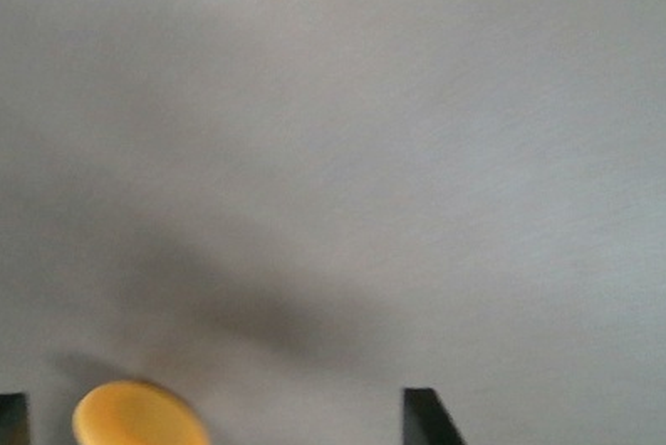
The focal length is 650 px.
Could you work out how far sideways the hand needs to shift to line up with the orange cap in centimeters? 2.1 to the left
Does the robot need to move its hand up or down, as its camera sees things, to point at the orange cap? down
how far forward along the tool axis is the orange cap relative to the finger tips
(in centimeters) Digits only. 1.3
